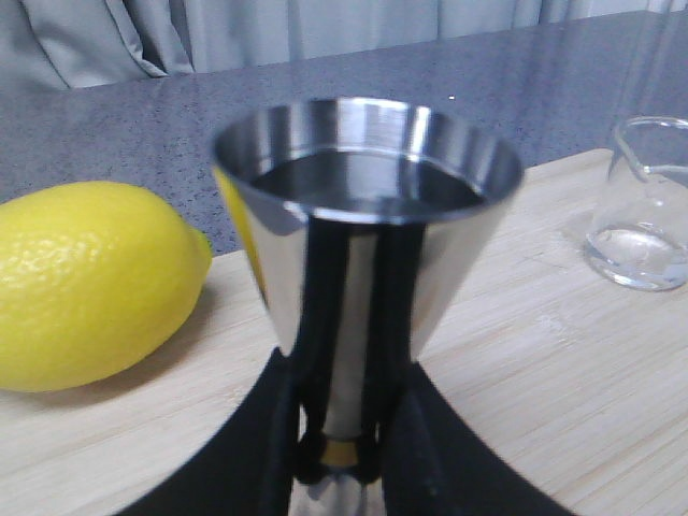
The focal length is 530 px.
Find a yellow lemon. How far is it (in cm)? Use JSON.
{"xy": [86, 281], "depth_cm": 15.5}
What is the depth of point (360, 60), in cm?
56.1
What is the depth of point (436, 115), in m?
0.096
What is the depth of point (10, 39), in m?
0.440
